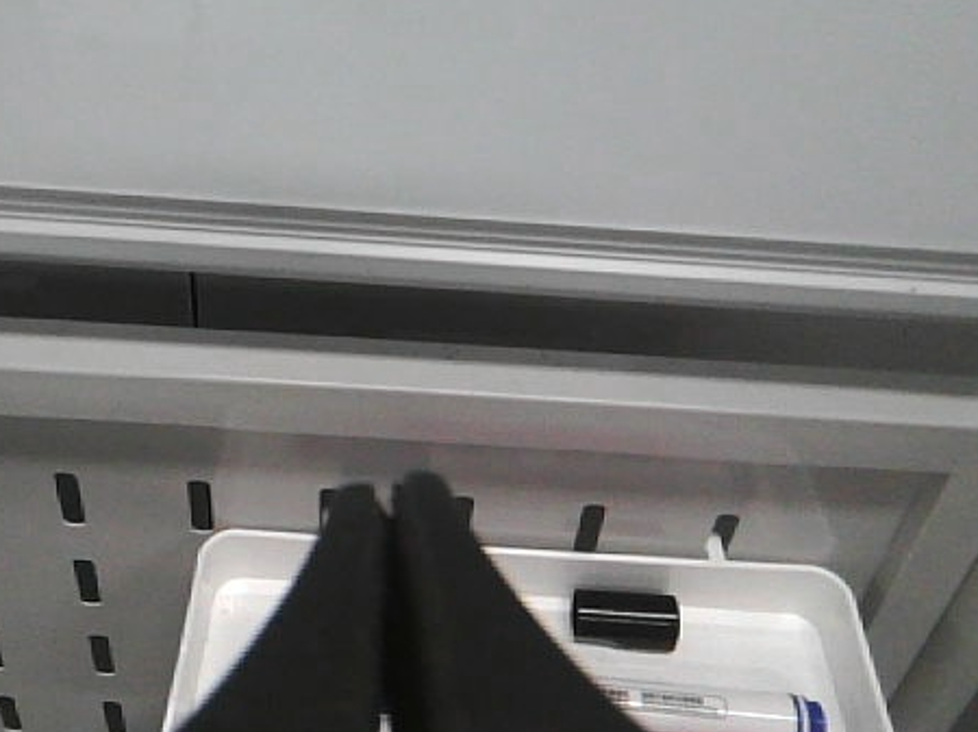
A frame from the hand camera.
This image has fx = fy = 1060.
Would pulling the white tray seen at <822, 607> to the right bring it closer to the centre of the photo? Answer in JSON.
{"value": "no"}

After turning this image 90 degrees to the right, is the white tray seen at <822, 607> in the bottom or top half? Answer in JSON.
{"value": "bottom"}

